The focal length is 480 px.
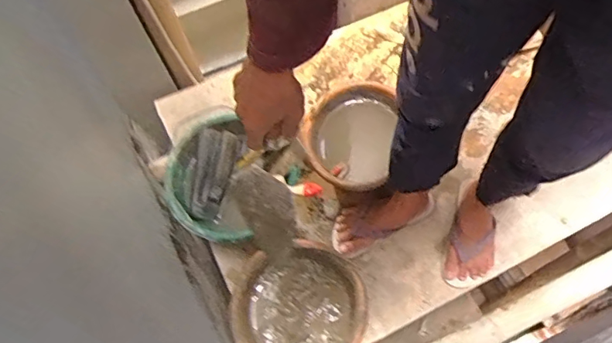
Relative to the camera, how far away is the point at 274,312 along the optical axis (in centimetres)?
90.7

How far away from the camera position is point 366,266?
105.7 centimetres

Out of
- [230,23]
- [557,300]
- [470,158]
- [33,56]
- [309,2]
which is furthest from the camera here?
[230,23]

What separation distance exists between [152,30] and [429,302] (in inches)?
33.47

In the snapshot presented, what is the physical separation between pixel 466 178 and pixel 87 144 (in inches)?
33.54

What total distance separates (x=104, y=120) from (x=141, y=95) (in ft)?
0.43

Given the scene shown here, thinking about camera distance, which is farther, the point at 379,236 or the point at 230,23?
the point at 230,23

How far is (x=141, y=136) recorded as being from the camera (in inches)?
46.93

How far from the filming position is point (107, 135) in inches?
43.20

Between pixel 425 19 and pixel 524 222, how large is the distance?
661 mm

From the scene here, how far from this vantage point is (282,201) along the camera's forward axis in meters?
0.59

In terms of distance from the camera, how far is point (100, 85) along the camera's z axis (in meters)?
1.05

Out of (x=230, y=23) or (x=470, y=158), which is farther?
(x=230, y=23)

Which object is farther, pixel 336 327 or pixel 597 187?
pixel 597 187

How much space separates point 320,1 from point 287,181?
54.5 centimetres

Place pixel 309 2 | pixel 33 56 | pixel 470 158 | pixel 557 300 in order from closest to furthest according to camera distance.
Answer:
pixel 309 2 < pixel 33 56 < pixel 557 300 < pixel 470 158

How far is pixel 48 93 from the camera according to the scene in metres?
0.93

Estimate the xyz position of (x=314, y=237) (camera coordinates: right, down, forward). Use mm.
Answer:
(20, 150, 1095)

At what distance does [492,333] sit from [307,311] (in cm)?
39.2

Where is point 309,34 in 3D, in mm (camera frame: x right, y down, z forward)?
(4, -140, 490)

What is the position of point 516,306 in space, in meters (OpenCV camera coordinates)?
(0.448, 0.287, 1.013)

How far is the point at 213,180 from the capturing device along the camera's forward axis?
0.97m

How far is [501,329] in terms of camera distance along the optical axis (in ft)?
3.25
